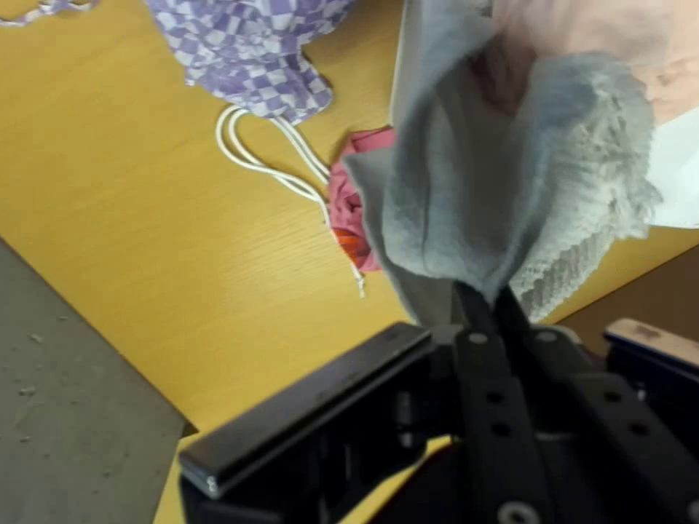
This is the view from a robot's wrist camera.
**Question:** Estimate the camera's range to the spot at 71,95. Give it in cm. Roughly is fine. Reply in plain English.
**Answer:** The spot at 71,95 appears at a camera distance of 56 cm.

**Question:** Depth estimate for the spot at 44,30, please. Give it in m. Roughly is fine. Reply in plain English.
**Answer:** From where the picture was taken, the spot at 44,30 is about 0.53 m away.

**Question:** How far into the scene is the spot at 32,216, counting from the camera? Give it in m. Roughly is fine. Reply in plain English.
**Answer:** The spot at 32,216 has a depth from the camera of 0.64 m.

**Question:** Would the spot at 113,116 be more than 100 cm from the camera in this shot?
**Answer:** No

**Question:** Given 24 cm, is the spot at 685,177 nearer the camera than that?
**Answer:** No

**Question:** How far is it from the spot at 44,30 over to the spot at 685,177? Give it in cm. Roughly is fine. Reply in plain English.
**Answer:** In the real scene, the spot at 44,30 and the spot at 685,177 are separated by 59 cm, point to point.

